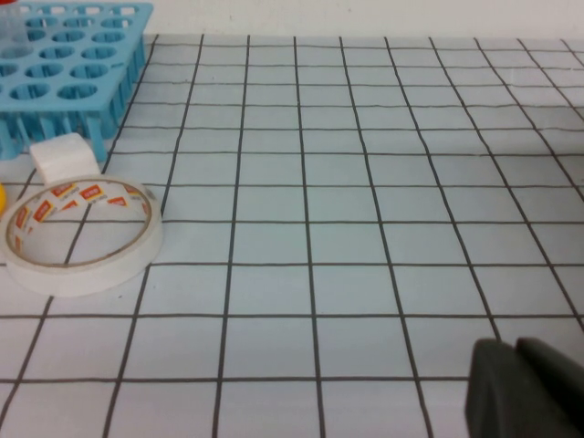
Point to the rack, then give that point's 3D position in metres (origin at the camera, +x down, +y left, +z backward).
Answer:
(68, 74), at (-0.100, 0.142, -0.364)

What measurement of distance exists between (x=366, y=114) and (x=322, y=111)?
1.35 inches

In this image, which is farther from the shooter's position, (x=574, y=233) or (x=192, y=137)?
(x=192, y=137)

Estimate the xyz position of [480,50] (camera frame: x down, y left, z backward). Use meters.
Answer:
(-0.167, -0.185, -0.528)

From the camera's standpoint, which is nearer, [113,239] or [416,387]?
[416,387]

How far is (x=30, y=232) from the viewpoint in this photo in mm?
313

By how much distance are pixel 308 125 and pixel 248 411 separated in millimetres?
240

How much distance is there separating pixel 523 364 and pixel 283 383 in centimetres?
16.4

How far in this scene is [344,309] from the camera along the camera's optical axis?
28.4 cm

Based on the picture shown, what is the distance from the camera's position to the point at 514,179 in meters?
0.375

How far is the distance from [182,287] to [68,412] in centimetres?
8.1

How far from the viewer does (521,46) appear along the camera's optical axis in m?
0.537

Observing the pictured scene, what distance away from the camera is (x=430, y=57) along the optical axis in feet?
1.679

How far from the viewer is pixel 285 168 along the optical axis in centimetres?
37.5

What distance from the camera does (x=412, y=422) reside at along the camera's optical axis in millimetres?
238

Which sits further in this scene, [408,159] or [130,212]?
[408,159]

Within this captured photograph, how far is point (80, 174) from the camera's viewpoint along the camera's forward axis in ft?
1.104

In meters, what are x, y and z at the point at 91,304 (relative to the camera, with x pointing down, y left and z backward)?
(0.039, 0.098, -0.280)
